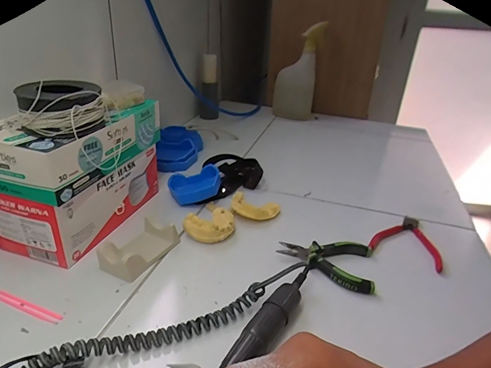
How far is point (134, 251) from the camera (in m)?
0.396
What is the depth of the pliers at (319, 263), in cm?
42.3
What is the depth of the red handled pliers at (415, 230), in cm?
47.8
